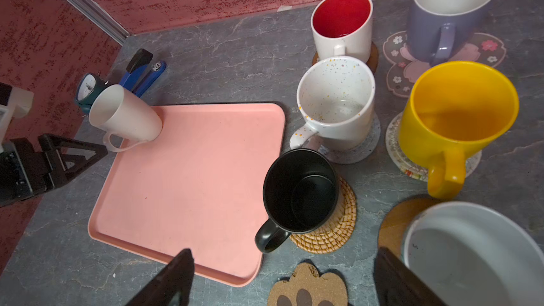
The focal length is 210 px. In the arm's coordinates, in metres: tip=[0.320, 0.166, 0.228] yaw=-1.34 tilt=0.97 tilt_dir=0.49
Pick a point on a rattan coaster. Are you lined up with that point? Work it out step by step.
Rattan coaster: pixel (339, 229)
Spot straight below the gripper: (337, 255)
Offset right in the picture: about 0.007 m
Offset up in the picture: about 0.029 m
Picture right, in the arm's axes = (cos(yaw), sin(yaw)) = (cos(-1.34), sin(-1.34)) = (0.229, -0.973)
Picture up, in the arm's axes = (-sin(yaw), cos(yaw)) = (0.973, 0.229)
Move = offset right * picture right + offset up * picture up = 0.007 * (0.229, -0.973) + 0.029 * (0.973, 0.229) = (0.030, 0.000) m
Target = tip + move = (0.320, 0.166) + (0.030, 0.000) = (0.350, 0.166) m
Distance to move = sqrt(0.030^2 + 0.000^2) = 0.030 m
Lined up (within 0.02 m)? 0.030 >= 0.02, so no
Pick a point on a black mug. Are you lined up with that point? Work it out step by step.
Black mug: pixel (299, 192)
Spot straight below the gripper: (337, 255)
Offset right in the picture: about -0.042 m
Offset up in the picture: about 0.076 m
Picture right, in the arm's axes = (cos(yaw), sin(yaw)) = (cos(-1.34), sin(-1.34)) = (0.229, -0.973)
Picture up, in the arm's axes = (-sin(yaw), cos(yaw)) = (0.973, 0.229)
Move = offset right * picture right + offset up * picture up = -0.042 * (0.229, -0.973) + 0.076 * (0.973, 0.229) = (0.064, 0.058) m
Target = tip + move = (0.320, 0.166) + (0.064, 0.058) = (0.384, 0.224) m
Distance to move = sqrt(0.064^2 + 0.058^2) = 0.086 m
Lined up (within 0.02 m)? 0.086 >= 0.02, so no
